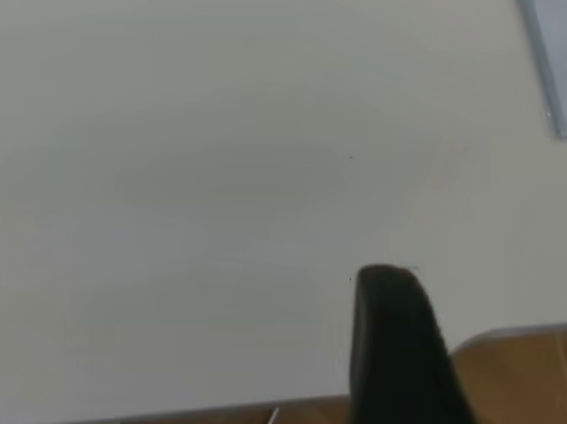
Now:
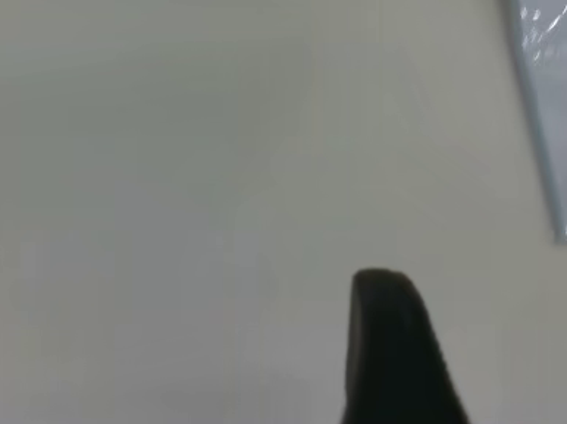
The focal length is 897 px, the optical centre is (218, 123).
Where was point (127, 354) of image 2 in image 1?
[127, 258]
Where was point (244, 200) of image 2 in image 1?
[241, 109]
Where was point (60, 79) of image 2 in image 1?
[56, 0]
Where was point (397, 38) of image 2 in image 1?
out of view
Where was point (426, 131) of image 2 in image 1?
[423, 37]
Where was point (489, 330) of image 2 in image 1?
[490, 226]
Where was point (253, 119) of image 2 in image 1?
[249, 32]
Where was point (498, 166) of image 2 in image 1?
[496, 68]
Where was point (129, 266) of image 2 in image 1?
[128, 174]
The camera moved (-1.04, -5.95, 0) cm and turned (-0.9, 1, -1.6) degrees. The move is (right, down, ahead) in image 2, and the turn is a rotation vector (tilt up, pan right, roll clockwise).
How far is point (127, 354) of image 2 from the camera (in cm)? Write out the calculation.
In image 1: (127, 258)
Lens distortion: small
With the camera's turn undone = (127, 258) rotated by (0.9, -1, 1.6) degrees = (108, 241)
Disparity in y = 241 - 354 = -113 px
Pixels from centre = 241 - 123 = 118 px
Depth = (focal length * move down - pixels from centre * move ahead) / disparity = (897 * (-5.95) - 118 * 0) / (-113) = (-5337.15 - 0) / (-113) = -5337.15 / (-113) = 47.2 cm
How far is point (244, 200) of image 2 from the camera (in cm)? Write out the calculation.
In image 1: (241, 109)
Lens distortion: small
With the camera's turn undone = (241, 109) rotated by (0.9, -1, 1.6) degrees = (226, 95)
Disparity in y = 95 - 200 = -105 px
Pixels from centre = 95 - 123 = -28 px
Depth = (focal length * move down - pixels from centre * move ahead) / disparity = (897 * (-5.95) - (-28) * 0) / (-105) = (-5337.15 - 0) / (-105) = -5337.15 / (-105) = 50.8 cm
